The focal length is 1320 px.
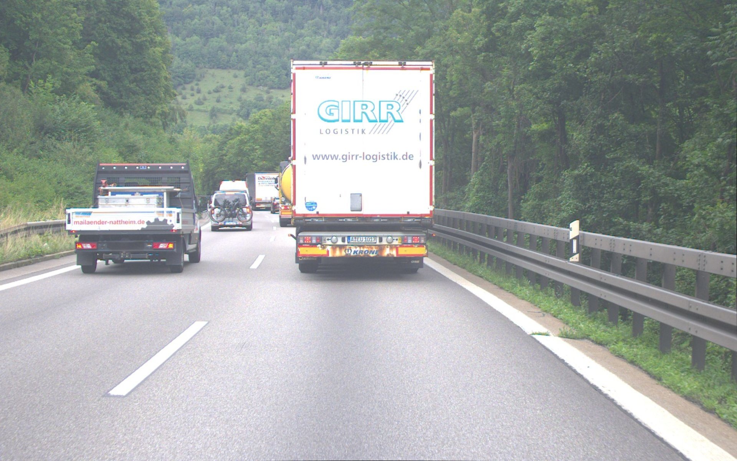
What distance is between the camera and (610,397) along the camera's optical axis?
34.3 ft

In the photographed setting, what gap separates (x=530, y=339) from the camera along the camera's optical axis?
47.1 feet

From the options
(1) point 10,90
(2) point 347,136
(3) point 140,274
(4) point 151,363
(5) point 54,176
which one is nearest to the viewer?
(4) point 151,363

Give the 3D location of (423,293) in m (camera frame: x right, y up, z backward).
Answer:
(0.89, -1.05, -20.62)

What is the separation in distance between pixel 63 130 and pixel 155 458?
63.6 m

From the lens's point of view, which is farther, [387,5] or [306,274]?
[387,5]

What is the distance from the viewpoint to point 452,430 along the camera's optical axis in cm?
862

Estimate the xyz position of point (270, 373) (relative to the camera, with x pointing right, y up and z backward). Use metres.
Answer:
(-0.82, -1.27, -11.39)

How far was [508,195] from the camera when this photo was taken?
56.0 m

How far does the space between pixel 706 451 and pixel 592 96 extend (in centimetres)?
3113

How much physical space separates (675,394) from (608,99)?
26369 mm

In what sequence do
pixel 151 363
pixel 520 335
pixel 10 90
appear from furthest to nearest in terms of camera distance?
pixel 10 90, pixel 520 335, pixel 151 363

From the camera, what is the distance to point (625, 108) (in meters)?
37.4

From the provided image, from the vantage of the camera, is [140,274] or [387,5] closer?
[140,274]

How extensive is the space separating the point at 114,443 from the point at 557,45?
31.6m

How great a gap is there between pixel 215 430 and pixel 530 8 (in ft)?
114

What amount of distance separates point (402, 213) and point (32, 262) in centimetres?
992

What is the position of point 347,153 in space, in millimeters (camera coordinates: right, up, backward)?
(-312, 1234, -22670)

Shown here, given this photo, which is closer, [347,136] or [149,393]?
[149,393]

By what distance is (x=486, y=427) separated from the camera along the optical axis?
29.0ft

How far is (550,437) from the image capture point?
8.50m

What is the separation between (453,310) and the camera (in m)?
17.7

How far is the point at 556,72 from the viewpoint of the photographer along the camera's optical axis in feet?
138
